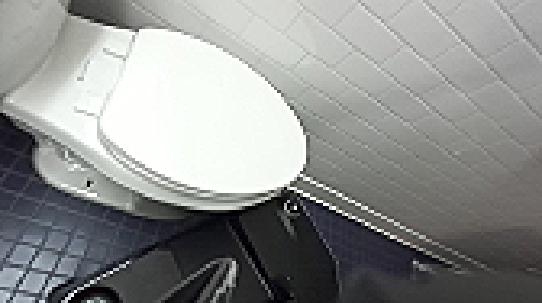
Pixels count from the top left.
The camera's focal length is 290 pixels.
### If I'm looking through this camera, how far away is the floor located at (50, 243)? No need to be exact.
Looking through the camera, the floor located at (50, 243) is about 754 millimeters away.

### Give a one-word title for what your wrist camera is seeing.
Toilet

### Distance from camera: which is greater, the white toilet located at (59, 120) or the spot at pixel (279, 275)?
Looking at the white toilet located at (59, 120) and the spot at pixel (279, 275), the one further back is the spot at pixel (279, 275).

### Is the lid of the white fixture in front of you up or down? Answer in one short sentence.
The lid is down.

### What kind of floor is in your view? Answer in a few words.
Dark blue tiles

